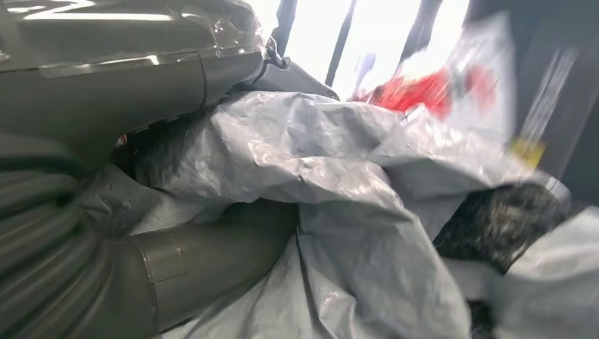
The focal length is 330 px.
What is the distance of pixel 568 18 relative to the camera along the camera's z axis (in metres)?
0.225

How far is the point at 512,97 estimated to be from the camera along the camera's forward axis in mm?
240

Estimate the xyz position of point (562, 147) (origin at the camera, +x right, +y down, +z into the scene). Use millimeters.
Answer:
(186, -15, 227)

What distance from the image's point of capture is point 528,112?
23.5 cm

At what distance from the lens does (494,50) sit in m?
0.245

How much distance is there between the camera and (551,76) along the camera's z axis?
229mm

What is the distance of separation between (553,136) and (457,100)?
0.231ft

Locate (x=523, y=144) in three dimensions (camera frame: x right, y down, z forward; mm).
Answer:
(165, -18, 236)

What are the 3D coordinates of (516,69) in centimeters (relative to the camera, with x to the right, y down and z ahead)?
(16.1, -7.4, 23.8)

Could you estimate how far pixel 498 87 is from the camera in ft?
0.800

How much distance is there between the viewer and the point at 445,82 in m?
0.261

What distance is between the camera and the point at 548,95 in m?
0.230

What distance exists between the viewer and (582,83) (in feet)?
0.728
